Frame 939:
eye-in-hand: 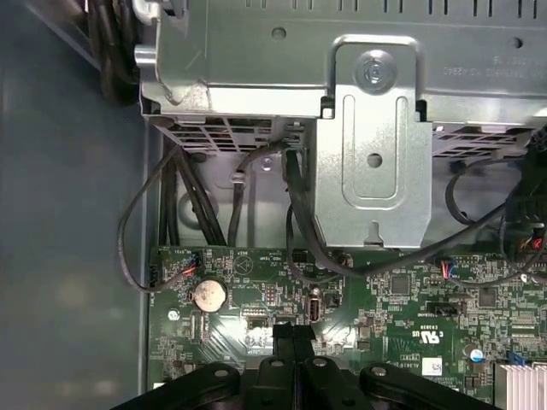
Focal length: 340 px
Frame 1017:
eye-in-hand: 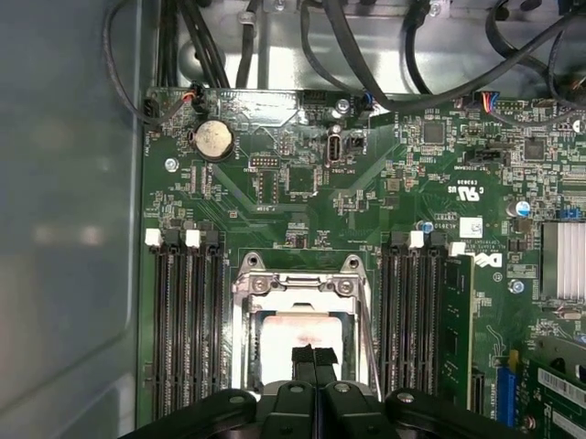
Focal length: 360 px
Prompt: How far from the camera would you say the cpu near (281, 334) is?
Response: 7.7 inches

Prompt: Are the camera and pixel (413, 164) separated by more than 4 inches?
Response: yes

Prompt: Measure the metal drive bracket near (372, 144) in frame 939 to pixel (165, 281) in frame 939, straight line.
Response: 6.2 inches

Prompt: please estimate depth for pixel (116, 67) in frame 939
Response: 5.3 inches

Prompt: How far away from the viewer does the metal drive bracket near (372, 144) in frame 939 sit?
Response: 5.5 inches

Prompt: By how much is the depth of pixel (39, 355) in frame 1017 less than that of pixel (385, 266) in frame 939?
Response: 3.4 inches

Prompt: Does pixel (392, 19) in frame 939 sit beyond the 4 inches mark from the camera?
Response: yes

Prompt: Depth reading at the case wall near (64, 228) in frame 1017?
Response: 5.4 inches

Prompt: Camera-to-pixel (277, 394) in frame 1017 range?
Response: 4.5 inches

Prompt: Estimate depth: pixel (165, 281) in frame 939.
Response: 8.7 inches

